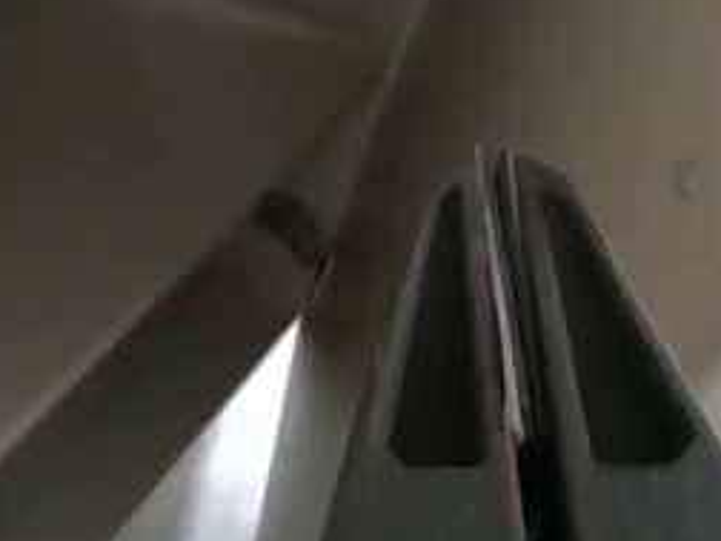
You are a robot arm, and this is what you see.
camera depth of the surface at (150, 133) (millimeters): 457
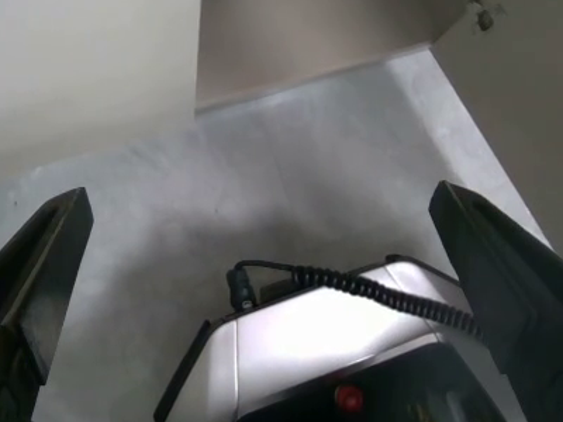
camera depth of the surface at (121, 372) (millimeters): 651
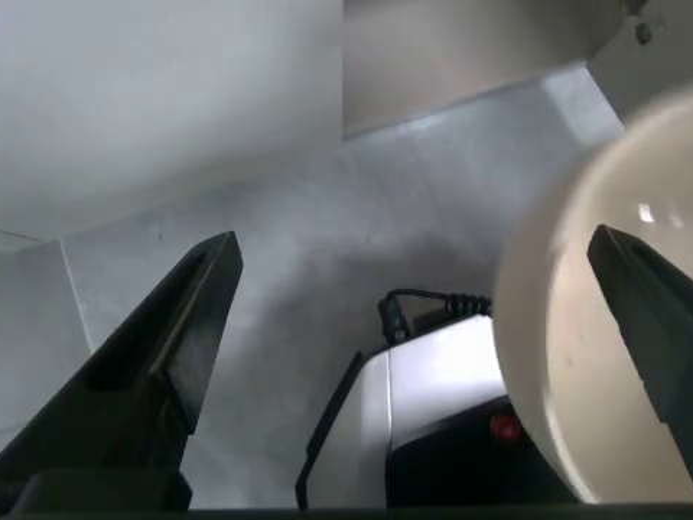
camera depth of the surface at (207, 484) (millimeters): 680
